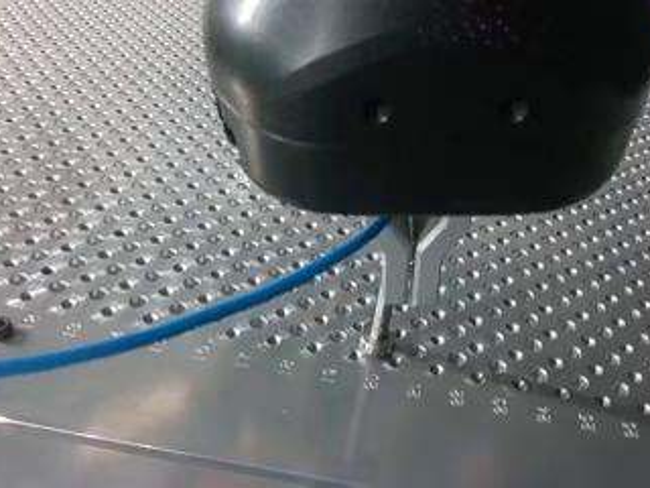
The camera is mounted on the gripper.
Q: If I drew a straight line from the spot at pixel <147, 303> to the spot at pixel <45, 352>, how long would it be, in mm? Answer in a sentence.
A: Measured point to point, the spot at pixel <147, 303> and the spot at pixel <45, 352> are 50 mm apart.
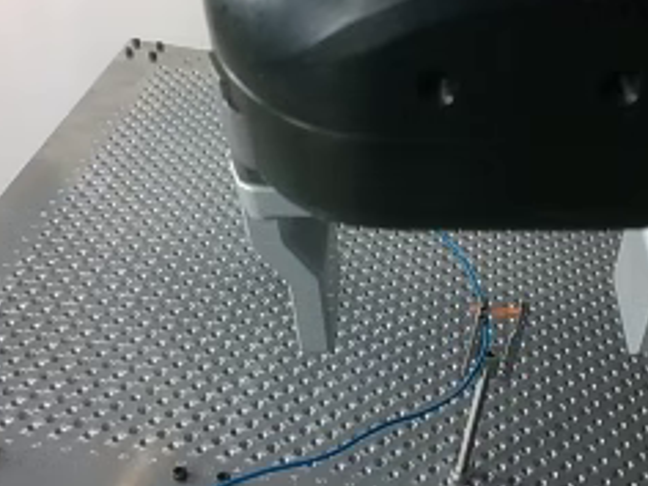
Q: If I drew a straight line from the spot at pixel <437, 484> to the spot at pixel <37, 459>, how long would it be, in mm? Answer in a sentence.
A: Measured point to point, the spot at pixel <437, 484> and the spot at pixel <37, 459> are 280 mm apart.
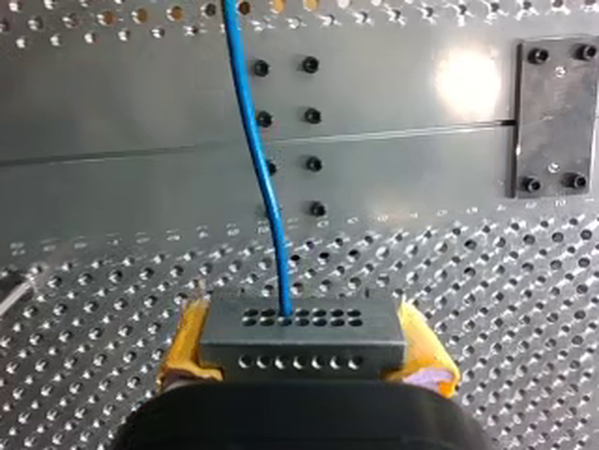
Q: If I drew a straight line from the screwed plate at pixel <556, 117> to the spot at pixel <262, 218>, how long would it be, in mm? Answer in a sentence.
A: Measured point to point, the screwed plate at pixel <556, 117> and the spot at pixel <262, 218> are 198 mm apart.
